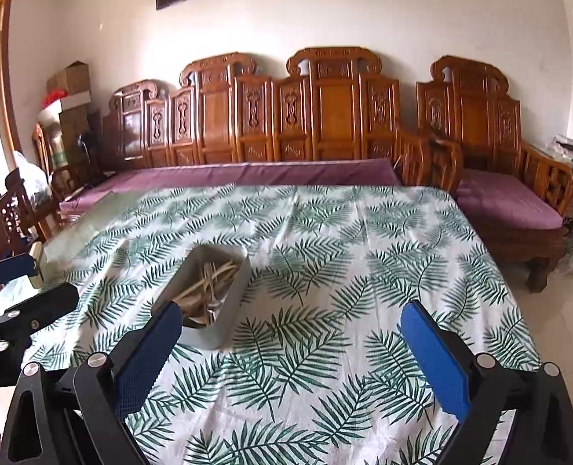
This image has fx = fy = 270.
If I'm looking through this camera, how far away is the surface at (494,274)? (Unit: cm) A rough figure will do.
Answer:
Around 44 cm.
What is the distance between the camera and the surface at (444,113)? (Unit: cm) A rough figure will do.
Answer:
It's about 119 cm away.
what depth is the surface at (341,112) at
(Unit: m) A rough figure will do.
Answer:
I'd say 1.33 m.
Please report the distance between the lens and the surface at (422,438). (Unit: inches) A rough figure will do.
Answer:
I'd say 9 in.
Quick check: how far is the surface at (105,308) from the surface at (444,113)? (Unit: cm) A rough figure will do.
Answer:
Roughly 165 cm.
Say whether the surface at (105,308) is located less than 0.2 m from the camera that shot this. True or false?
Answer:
False.
